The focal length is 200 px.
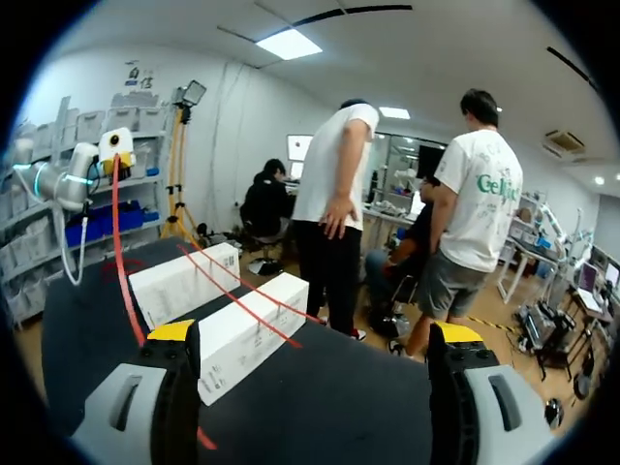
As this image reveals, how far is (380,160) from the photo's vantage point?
5.241 metres

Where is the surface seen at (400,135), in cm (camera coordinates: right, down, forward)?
(235.5, -281.9, 480.2)

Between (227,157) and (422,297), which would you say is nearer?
(422,297)

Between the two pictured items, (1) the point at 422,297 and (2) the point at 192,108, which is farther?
(2) the point at 192,108

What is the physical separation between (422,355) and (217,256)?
1.414 metres

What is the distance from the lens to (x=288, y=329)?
0.356m

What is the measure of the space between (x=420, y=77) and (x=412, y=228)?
2546 mm

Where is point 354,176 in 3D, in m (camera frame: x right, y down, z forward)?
(0.137, -0.213, 0.693)

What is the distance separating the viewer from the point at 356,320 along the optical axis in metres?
1.536

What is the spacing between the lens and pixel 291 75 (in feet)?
8.701

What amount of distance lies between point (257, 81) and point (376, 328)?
355.3 centimetres

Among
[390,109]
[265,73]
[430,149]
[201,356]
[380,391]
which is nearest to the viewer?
[201,356]

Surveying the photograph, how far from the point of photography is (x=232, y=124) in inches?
93.92

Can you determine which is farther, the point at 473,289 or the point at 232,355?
the point at 473,289

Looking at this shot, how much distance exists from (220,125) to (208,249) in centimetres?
255.6

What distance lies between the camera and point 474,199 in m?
0.633

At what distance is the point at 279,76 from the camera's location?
267.8 centimetres

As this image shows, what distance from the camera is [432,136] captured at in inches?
180.37

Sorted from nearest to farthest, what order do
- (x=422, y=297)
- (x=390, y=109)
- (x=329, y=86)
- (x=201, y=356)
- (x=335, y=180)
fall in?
1. (x=201, y=356)
2. (x=335, y=180)
3. (x=422, y=297)
4. (x=329, y=86)
5. (x=390, y=109)

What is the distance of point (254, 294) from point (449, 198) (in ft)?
2.662

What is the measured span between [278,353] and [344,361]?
124mm

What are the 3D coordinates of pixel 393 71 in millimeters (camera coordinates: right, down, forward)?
(1090, -2308, 1984)

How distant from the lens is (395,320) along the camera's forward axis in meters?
1.430
